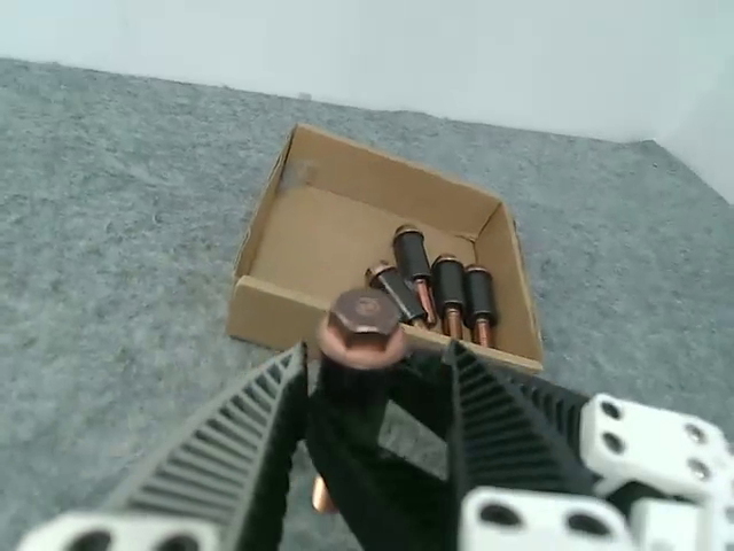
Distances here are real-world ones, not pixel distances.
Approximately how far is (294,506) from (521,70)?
1.649 ft

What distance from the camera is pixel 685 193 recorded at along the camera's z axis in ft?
1.89

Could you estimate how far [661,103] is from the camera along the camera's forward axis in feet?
2.20

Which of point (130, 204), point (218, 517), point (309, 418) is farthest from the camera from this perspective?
point (130, 204)

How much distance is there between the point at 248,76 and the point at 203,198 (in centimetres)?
18.4

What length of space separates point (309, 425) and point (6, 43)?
413 mm

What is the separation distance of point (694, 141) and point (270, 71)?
1.857ft

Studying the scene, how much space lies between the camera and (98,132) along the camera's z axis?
0.34 meters

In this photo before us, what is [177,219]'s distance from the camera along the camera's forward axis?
0.990 ft

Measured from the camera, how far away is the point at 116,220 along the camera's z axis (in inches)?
11.38

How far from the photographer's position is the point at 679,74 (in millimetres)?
640

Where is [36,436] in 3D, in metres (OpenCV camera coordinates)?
(-0.125, 0.061, 0.198)

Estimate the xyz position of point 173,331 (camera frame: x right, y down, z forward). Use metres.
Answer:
(-0.091, 0.026, 0.248)

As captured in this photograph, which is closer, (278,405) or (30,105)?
(278,405)

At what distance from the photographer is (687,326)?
40.5 cm

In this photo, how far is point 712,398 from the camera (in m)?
0.35

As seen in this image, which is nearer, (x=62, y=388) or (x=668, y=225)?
(x=62, y=388)
